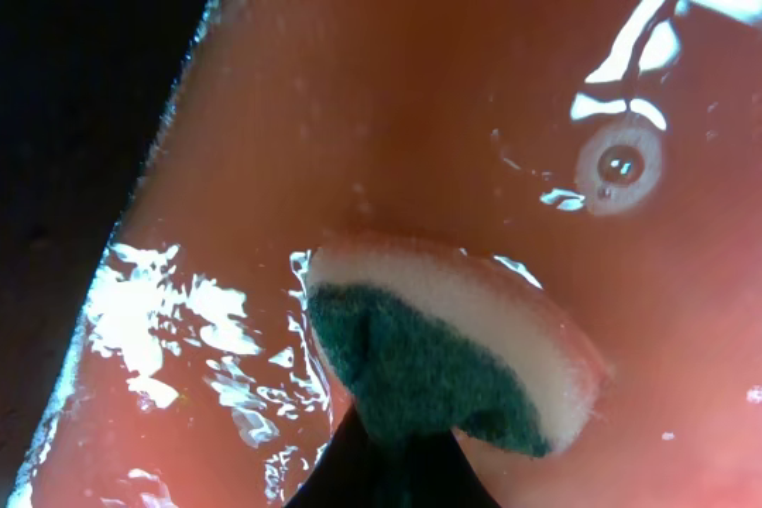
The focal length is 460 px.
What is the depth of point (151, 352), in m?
0.098
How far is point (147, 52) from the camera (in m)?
0.069
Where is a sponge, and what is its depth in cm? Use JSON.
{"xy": [455, 352], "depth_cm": 8.1}
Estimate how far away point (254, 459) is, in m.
0.105
